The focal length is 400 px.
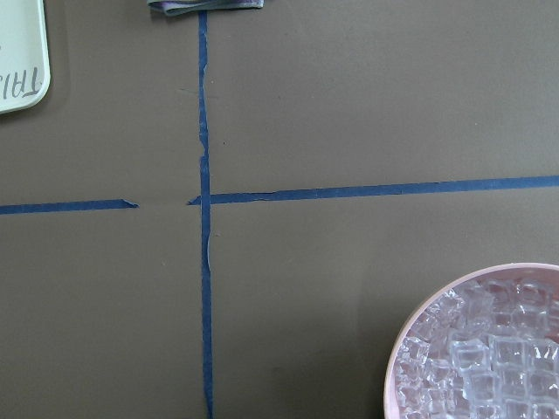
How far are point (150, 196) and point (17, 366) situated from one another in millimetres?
235

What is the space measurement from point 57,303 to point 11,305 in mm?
55

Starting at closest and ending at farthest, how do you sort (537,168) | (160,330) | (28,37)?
(537,168) → (160,330) → (28,37)

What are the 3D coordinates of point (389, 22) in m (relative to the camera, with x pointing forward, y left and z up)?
(0.405, -0.109, 0.187)

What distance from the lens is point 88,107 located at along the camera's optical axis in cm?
44.5

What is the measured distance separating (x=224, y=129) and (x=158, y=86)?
0.292 ft

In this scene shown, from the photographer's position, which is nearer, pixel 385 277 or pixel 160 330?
pixel 385 277

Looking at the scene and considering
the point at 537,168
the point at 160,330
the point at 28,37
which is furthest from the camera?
the point at 28,37

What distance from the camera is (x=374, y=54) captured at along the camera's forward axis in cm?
40.5

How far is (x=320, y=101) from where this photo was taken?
1.344 feet

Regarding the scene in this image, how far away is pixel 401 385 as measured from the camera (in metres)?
0.335

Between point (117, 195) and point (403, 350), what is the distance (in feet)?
1.055

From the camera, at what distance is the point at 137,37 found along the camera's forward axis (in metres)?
0.443

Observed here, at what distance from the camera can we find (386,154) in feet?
1.303

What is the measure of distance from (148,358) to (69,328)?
0.307ft

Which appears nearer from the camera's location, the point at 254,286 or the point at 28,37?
the point at 254,286

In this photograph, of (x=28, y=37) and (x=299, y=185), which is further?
(x=28, y=37)

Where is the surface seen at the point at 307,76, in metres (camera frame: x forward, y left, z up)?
(0.413, -0.028, 0.135)

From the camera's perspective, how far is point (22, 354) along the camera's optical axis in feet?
1.431

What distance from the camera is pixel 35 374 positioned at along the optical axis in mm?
432

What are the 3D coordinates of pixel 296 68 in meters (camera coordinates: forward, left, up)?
(0.415, -0.016, 0.144)

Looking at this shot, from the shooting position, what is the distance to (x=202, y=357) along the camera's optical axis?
1.342ft

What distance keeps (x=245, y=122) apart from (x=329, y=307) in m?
0.206
